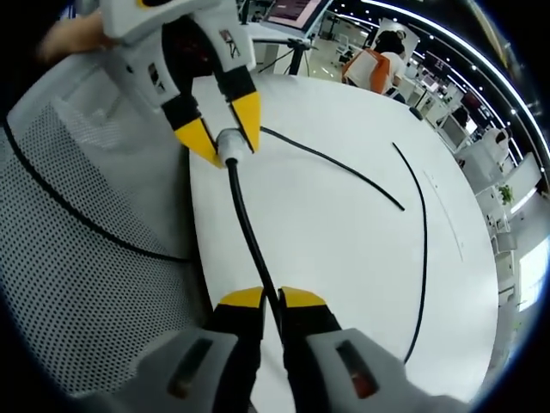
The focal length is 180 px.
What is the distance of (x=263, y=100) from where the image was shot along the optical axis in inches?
14.30

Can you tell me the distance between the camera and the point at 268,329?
0.537 ft

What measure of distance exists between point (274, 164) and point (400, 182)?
0.282m

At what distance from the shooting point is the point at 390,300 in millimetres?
201

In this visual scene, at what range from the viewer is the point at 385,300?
0.656 feet

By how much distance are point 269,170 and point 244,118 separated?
15.1 cm

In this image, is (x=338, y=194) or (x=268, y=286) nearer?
(x=268, y=286)

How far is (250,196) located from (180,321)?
175mm

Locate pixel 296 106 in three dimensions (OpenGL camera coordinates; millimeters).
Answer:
(48, 237, -375)

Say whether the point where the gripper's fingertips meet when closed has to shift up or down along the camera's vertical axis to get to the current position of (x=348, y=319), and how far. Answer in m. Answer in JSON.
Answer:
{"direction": "down", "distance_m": 0.077}

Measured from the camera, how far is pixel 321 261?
0.700 ft

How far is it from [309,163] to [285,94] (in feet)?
0.815

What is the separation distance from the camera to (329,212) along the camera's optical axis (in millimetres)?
250

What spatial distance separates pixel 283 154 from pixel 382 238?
0.691ft

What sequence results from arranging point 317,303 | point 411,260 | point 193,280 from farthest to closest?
point 411,260 → point 193,280 → point 317,303

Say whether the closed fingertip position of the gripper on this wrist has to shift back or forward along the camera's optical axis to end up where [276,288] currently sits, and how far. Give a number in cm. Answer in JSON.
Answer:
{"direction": "forward", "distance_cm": 6.2}

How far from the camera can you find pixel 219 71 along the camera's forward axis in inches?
3.45

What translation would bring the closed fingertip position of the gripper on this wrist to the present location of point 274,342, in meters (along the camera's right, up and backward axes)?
(-0.005, -0.084, -0.032)

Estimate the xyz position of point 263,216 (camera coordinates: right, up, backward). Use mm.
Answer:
(-15, -10, -227)

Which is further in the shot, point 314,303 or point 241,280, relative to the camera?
point 241,280

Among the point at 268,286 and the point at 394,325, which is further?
the point at 394,325

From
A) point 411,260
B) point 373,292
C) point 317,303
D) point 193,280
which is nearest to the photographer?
point 317,303

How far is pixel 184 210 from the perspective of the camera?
0.218m

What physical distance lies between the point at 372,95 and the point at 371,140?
43.6 centimetres

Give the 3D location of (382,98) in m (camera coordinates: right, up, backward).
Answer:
(0.497, 0.507, -0.618)

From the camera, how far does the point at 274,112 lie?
1.131 ft

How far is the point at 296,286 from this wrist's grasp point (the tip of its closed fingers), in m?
0.076
